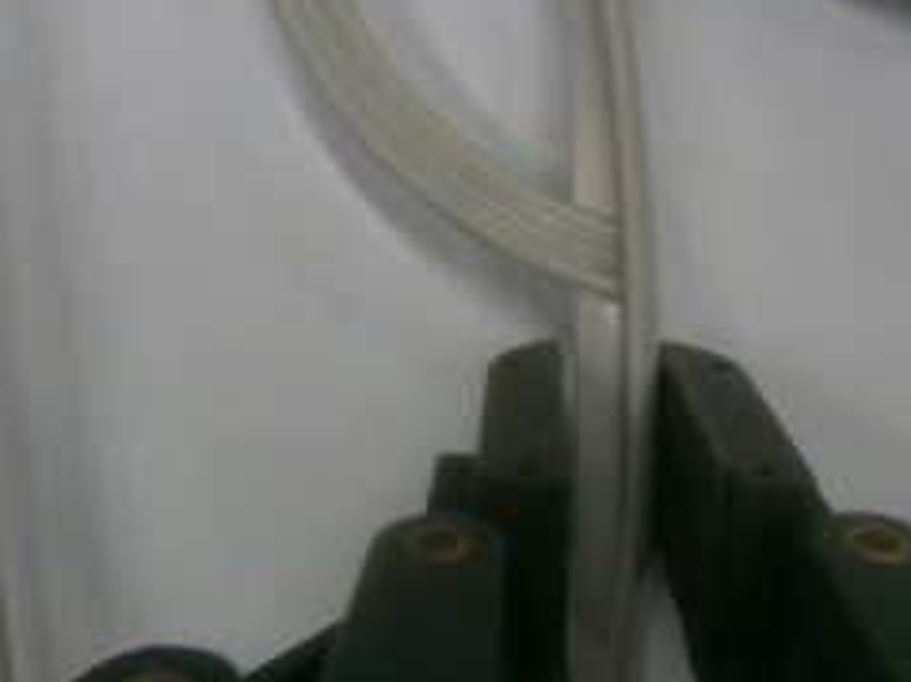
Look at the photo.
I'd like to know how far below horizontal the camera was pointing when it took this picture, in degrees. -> approximately 77 degrees
